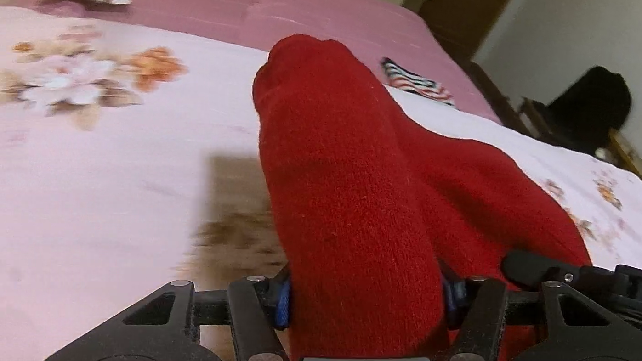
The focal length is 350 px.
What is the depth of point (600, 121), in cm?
197.7
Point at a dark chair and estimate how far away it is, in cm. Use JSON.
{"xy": [588, 110], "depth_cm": 207.4}
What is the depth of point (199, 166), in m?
0.27
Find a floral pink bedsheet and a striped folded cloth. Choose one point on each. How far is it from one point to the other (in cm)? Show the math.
Floral pink bedsheet: at (105, 156), depth ≈ 22.7 cm
Striped folded cloth: at (415, 80), depth ≈ 114.1 cm
Difference across the image ≈ 50.2 cm
Depth difference = 114.1 - 22.7 = 91.4 cm
Distance = √(difference across the image² + depth difference²) = √(50.2² + 91.4²) = 104.3 cm
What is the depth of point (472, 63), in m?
3.51
